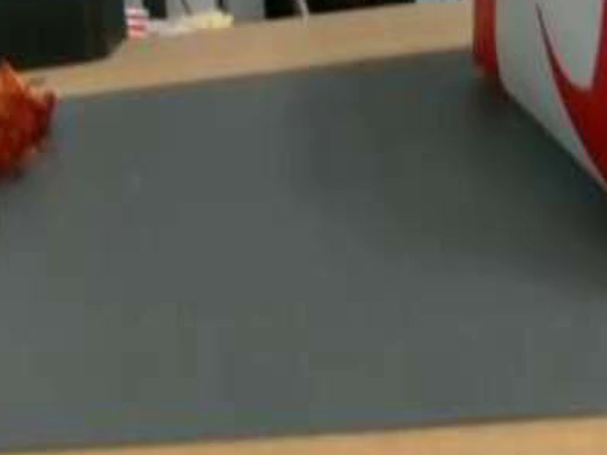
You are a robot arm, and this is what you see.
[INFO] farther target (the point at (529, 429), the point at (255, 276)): the point at (255, 276)
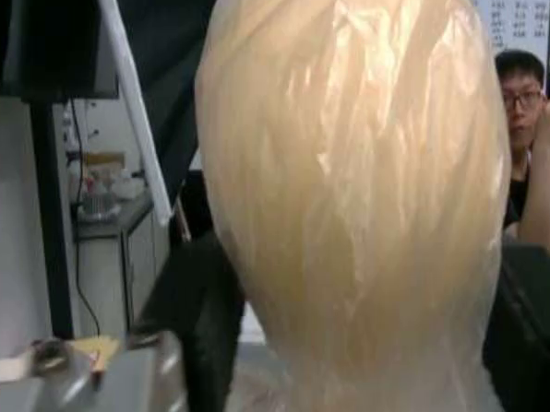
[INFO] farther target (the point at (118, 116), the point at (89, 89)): the point at (118, 116)
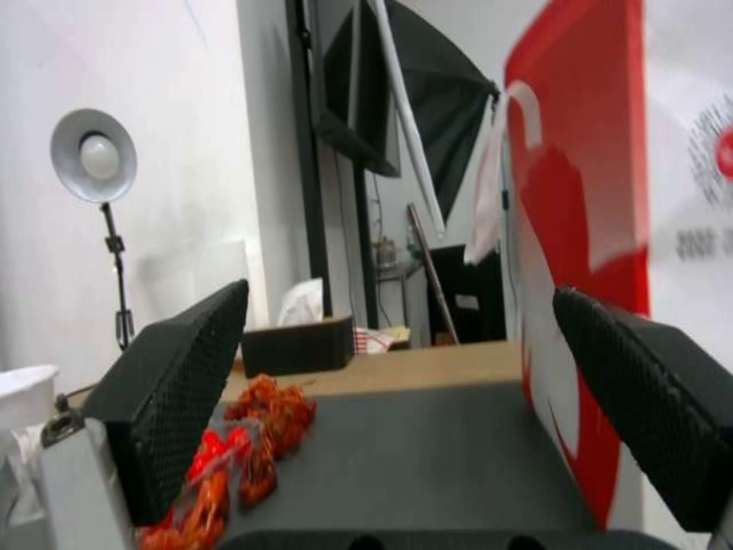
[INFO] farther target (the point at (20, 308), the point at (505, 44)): the point at (505, 44)
